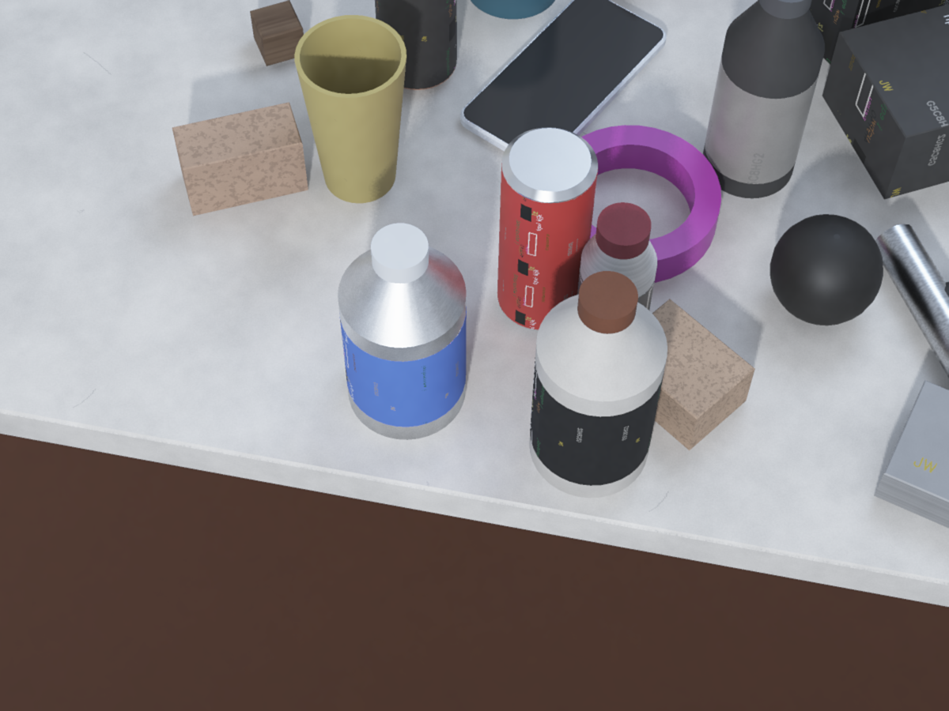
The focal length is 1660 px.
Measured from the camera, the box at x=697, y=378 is 94.8 cm away.
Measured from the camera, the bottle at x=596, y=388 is 85.6 cm away.
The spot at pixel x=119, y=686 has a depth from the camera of 185.2 cm.
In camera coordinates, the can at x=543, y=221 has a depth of 91.3 cm.
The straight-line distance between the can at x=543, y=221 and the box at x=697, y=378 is 12.9 cm.
